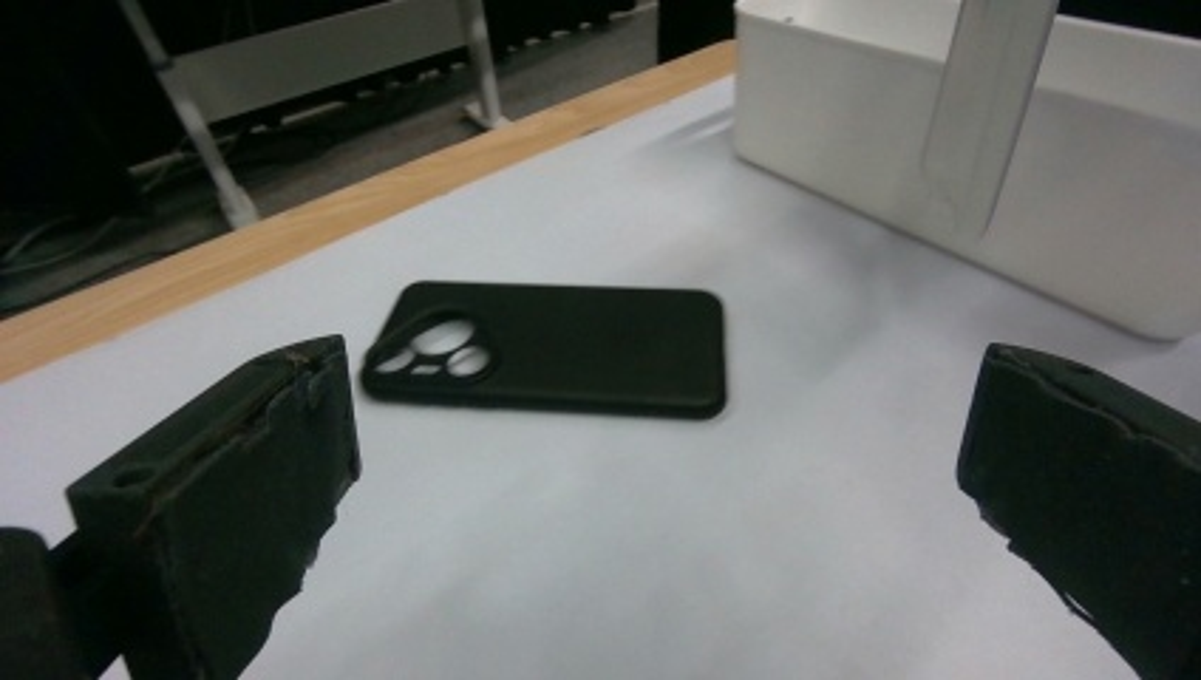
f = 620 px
- What is the maximum extent of the black phone case @ x=553, y=349? Answer in a sentence.
- The object referred to as the black phone case @ x=553, y=349 is roughly 16.0 centimetres long.
- How long would a straight line from the black phone case @ x=553, y=349 to the white box @ x=1077, y=213 be? Answer in a sentence.
- The black phone case @ x=553, y=349 and the white box @ x=1077, y=213 sit about 23.8 centimetres from each other.
